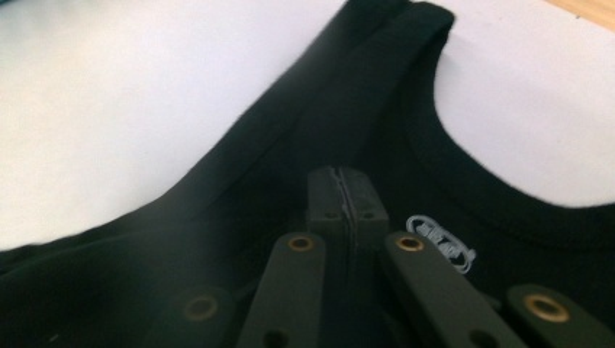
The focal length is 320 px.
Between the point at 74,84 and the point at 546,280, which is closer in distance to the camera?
the point at 546,280

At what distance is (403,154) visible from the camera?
0.364ft

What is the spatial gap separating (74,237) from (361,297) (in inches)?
4.11

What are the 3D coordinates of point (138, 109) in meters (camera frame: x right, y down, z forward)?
(-0.078, -0.029, 0.145)

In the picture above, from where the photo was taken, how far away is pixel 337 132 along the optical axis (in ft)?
0.375

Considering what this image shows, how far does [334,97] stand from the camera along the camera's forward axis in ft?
0.417

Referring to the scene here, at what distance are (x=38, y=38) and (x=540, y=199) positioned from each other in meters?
0.250

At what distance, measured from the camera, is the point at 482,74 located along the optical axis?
0.469 ft

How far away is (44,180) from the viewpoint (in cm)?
13.1

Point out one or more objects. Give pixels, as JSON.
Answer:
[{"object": "small white label", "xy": [450, 248]}]

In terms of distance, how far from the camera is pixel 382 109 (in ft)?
0.396

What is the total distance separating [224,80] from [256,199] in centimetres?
7.7

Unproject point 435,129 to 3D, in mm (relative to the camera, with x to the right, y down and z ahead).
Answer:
(46, -16, 113)

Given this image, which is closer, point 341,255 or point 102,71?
point 341,255

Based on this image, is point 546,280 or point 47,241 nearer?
point 546,280

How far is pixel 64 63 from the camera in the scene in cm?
16.2

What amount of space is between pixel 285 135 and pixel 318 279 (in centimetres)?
6.8

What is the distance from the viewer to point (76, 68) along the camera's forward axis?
0.525ft
